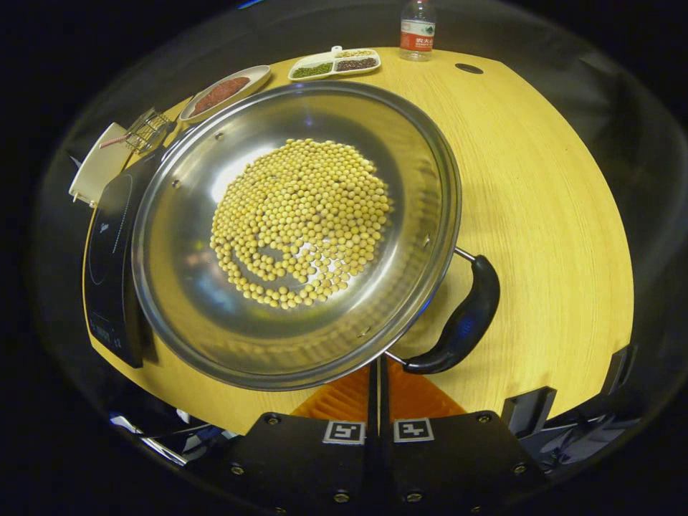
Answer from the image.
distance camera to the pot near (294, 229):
19.4 cm
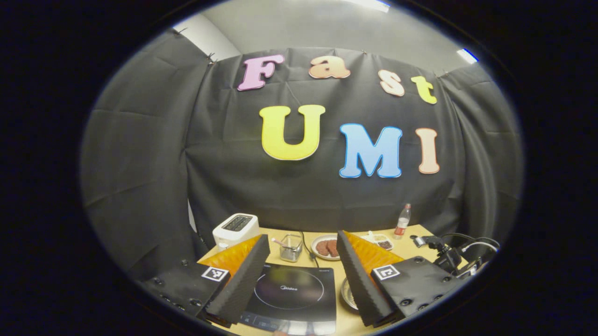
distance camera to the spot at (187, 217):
69.7 cm
